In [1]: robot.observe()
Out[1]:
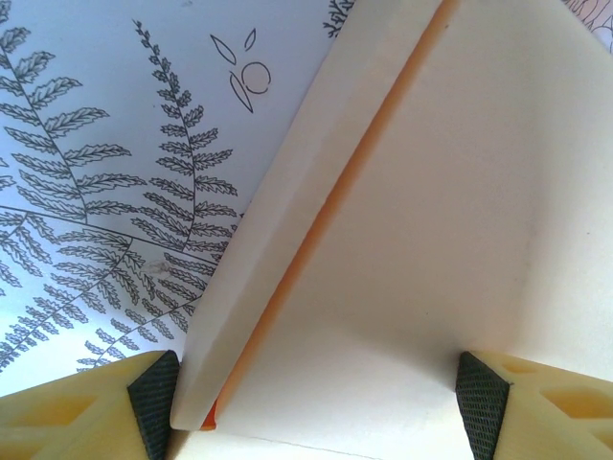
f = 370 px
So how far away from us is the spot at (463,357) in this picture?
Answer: 87 mm
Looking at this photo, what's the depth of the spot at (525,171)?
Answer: 89 mm
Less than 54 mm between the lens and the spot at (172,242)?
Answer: No
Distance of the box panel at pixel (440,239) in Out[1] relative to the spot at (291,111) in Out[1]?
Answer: 49 mm
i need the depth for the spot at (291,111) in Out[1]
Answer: 97 mm
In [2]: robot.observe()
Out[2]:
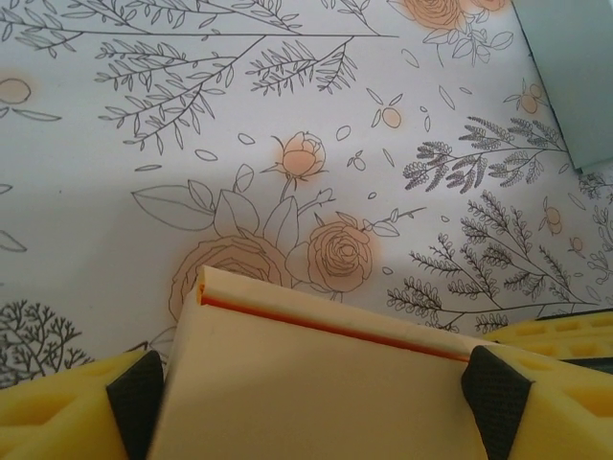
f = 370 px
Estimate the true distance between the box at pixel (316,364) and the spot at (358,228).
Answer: 69 mm
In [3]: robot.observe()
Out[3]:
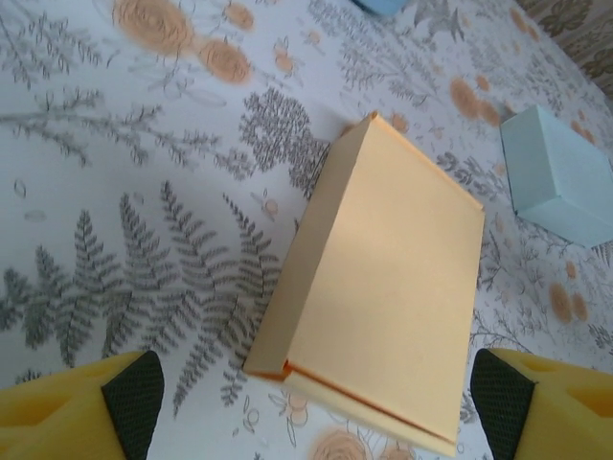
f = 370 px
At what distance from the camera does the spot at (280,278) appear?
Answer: 193 mm
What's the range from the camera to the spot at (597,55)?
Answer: 642 mm
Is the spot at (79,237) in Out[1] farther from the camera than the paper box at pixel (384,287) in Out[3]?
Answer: No
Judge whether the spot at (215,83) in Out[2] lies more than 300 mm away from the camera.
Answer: No
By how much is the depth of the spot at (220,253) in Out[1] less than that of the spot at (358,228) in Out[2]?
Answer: 36 mm
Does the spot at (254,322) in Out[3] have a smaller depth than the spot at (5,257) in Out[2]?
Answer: No
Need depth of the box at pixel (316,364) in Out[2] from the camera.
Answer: 83 mm
